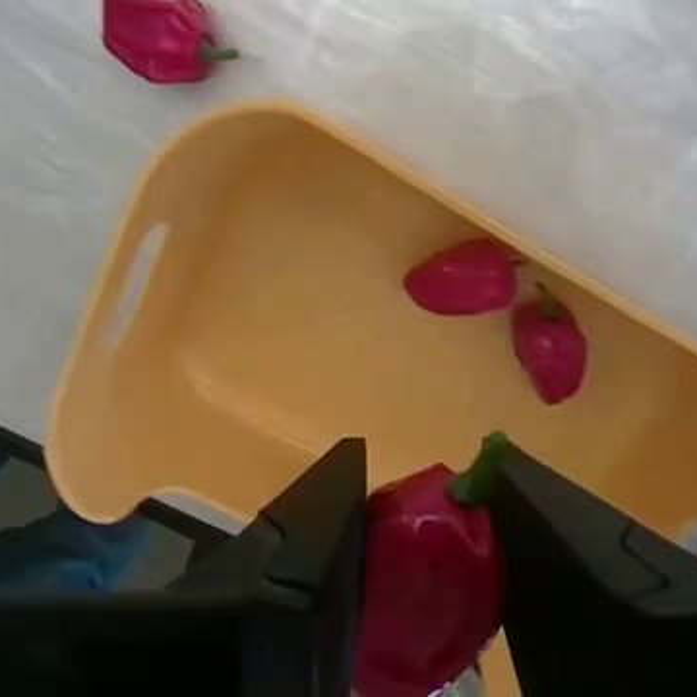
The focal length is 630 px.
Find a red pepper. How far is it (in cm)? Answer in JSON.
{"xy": [157, 30], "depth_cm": 19.6}
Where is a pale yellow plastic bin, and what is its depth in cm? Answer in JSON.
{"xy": [260, 349], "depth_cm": 26.0}
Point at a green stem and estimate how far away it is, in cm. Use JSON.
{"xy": [471, 486], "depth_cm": 9.8}
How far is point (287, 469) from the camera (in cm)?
25.7
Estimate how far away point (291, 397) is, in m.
0.268
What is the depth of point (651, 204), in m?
0.226
